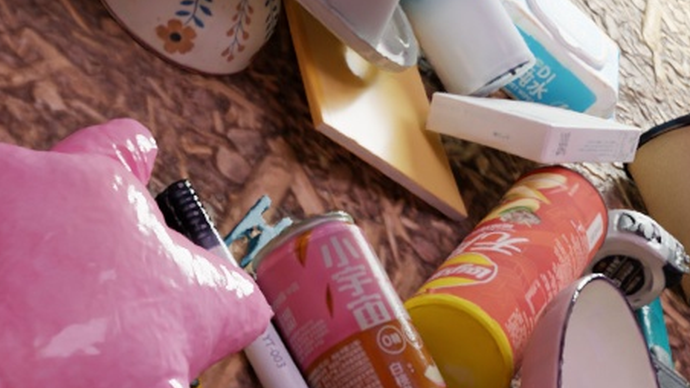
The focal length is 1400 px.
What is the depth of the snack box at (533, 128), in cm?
91.9
